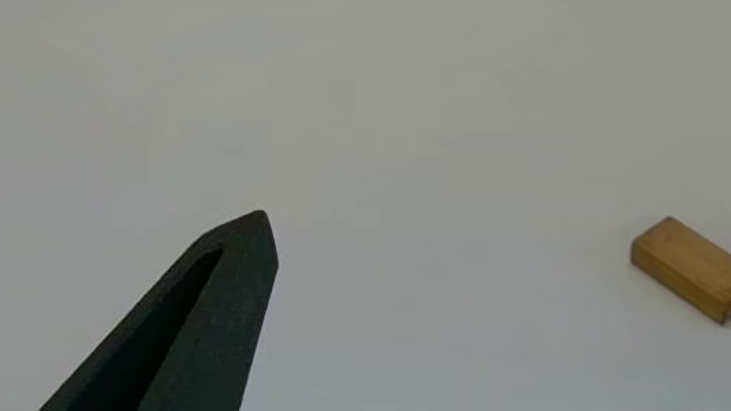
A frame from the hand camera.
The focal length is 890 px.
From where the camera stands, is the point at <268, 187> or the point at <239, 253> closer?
The point at <239, 253> is in front.
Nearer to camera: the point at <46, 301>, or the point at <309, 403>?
The point at <309, 403> is in front.
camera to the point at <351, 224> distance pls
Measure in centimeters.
Roughly 45.2 centimeters.
